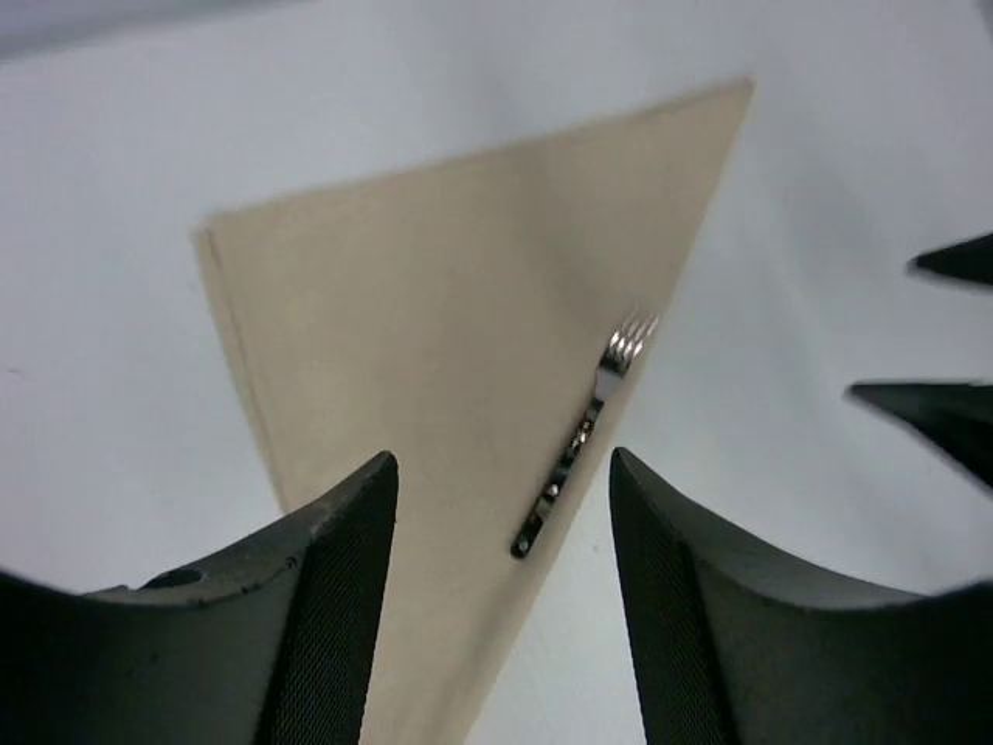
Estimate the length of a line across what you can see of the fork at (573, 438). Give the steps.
Real size: about 21.5 cm
Opposite edges: (511, 549), (643, 314)
Size in pixels = sqrt((643 - 511)^2 + (549 - 314)^2) = 270 px
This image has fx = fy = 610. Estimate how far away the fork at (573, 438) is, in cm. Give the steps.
Depth = focal length * real size / size in pixels = 610 * 21.5 / 270 = 48.6 cm
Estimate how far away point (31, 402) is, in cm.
42.1
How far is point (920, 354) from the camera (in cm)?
53.8
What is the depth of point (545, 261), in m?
0.491
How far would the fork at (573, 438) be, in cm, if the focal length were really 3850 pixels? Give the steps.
Depth = focal length * real size / size in pixels = 3850 * 21.5 / 270 = 306.6 cm
